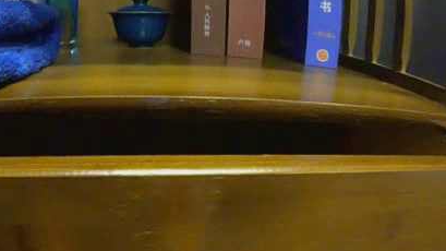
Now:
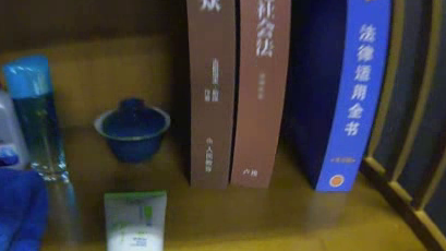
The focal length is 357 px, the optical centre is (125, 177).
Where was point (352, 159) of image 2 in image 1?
[332, 35]
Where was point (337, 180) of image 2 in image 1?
[323, 55]
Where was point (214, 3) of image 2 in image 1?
out of view
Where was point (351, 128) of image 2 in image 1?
[325, 6]
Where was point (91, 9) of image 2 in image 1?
out of view
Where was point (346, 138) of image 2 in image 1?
[322, 14]
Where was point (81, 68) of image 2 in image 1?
out of view
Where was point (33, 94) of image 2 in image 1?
out of view
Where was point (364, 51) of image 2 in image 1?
out of view
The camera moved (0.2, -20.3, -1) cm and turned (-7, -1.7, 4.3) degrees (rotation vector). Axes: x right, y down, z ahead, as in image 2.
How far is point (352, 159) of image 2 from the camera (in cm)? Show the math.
Match in image 1: (332, 35)
Lens distortion: too large to triangulate
Depth by eye ≈ 28.1 cm
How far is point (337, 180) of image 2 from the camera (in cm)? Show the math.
Match in image 1: (323, 55)
Lens distortion: too large to triangulate
Depth by eye ≈ 29.8 cm
